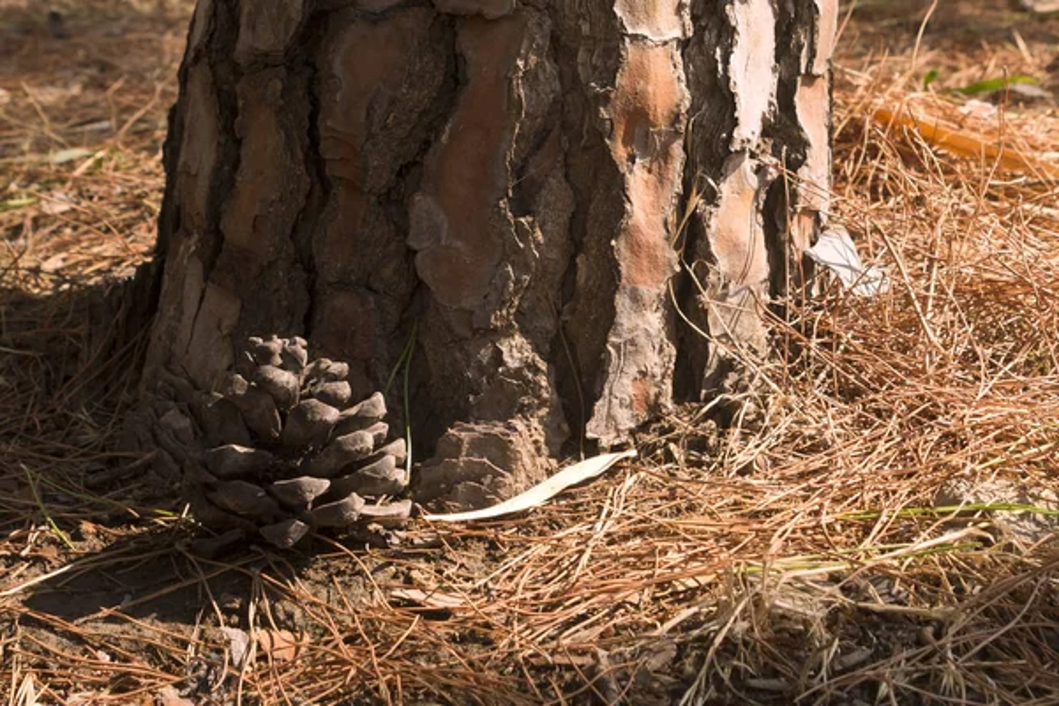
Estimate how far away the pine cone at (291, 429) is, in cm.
170.3
